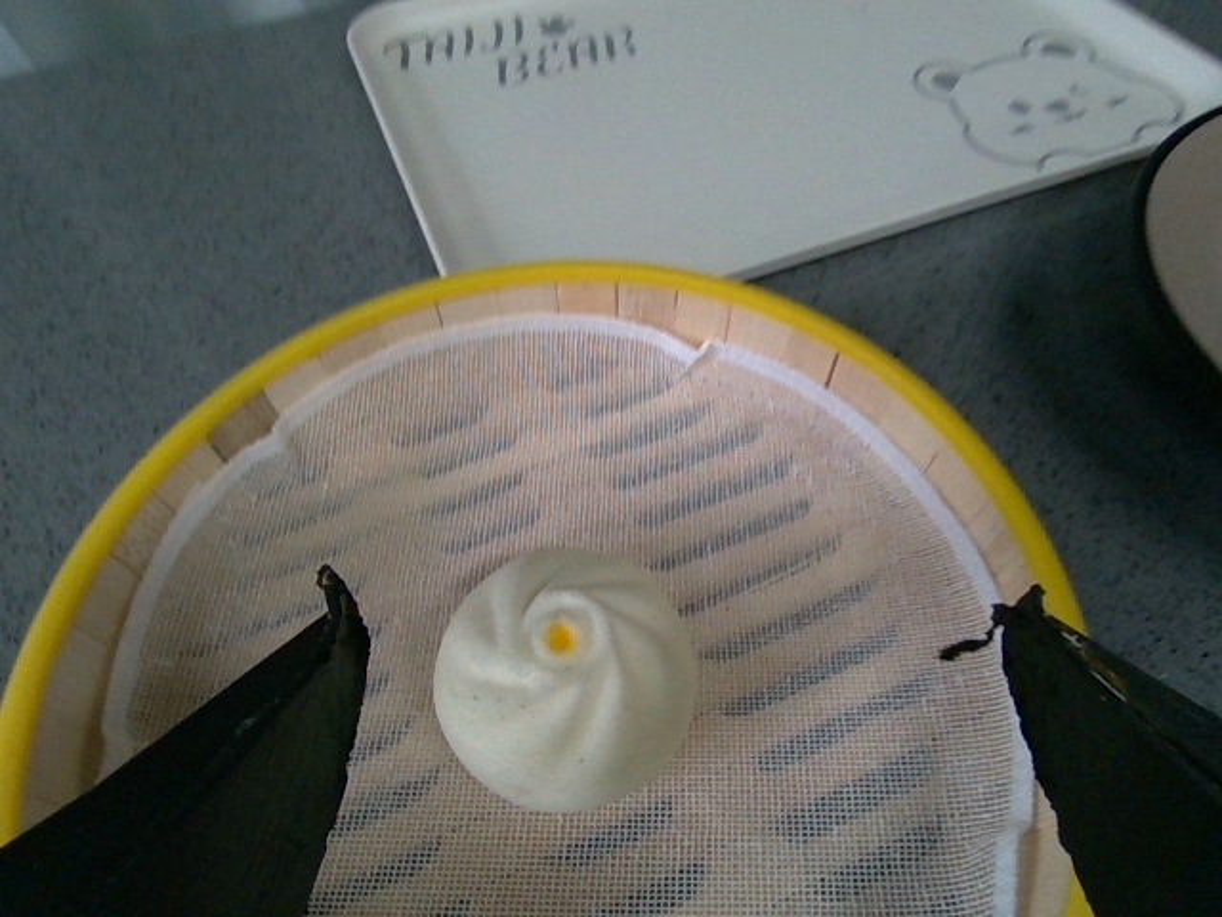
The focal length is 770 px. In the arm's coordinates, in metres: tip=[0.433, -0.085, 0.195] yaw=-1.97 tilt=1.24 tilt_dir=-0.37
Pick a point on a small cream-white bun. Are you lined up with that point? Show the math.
Small cream-white bun: pixel (566, 677)
Going straight down, the gripper lands at: (678, 819)
Error right in the picture ≈ -0.021 m
Error up in the picture ≈ 0.016 m
Picture right, in the arm's axes = (cos(yaw), sin(yaw)) = (cos(-1.97), sin(-1.97)) = (-0.389, -0.921)
Picture up, in the arm's axes = (-sin(yaw), cos(yaw)) = (0.921, -0.389)
Move = error right × picture right + error up × picture up = -0.021 × (-0.389, -0.921) + 0.016 × (0.921, -0.389) = (0.023, 0.013) m
Target = tip + move = (0.433, -0.085) + (0.023, 0.013) = (0.456, -0.072) m
Distance to move = √(0.023² + 0.013²) = 0.026 m
Lined up (within 0.02 m)? 0.026 ≥ 0.02, so no
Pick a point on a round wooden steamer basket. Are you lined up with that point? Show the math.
Round wooden steamer basket: pixel (58, 686)
Going straight down, the gripper lands at: (678, 819)
Error right in the picture ≈ -0.123 m
Error up in the picture ≈ 0.016 m
Picture right, in the arm's axes = (cos(yaw), sin(yaw)) = (cos(-1.97), sin(-1.97)) = (-0.389, -0.921)
Picture up, in the arm's axes = (-sin(yaw), cos(yaw)) = (0.921, -0.389)
Move = error right × picture right + error up × picture up = -0.123 × (-0.389, -0.921) + 0.016 × (0.921, -0.389) = (0.063, 0.107) m
Target = tip + move = (0.433, -0.085) + (0.063, 0.107) = (0.496, 0.022) m
Distance to move = √(0.063² + 0.107²) = 0.124 m
Lined up (within 0.02 m)? 0.124 ≥ 0.02, so no
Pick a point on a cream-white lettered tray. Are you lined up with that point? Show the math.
Cream-white lettered tray: pixel (736, 138)
Going straight down, the gripper lands at: (678, 819)
Error right in the picture ≈ 0.043 m
Error up in the picture ≈ 0.304 m
Picture right, in the arm's axes = (cos(yaw), sin(yaw)) = (cos(-1.97), sin(-1.97)) = (-0.389, -0.921)
Picture up, in the arm's axes = (-sin(yaw), cos(yaw)) = (0.921, -0.389)
Move = error right × picture right + error up × picture up = 0.043 × (-0.389, -0.921) + 0.304 × (0.921, -0.389) = (0.263, -0.158) m
Target = tip + move = (0.433, -0.085) + (0.263, -0.158) = (0.696, -0.243) m
Distance to move = √(0.263² + (-0.158)²) = 0.307 m
Lined up (within 0.02 m)? 0.307 ≥ 0.02, so no
